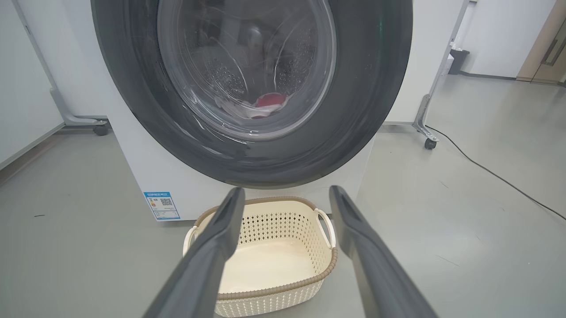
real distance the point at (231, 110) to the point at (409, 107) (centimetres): 106
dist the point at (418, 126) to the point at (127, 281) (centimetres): 141
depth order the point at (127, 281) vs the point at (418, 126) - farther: point at (418, 126)
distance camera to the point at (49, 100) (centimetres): 91
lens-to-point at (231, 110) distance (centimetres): 48
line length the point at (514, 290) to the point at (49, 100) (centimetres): 177
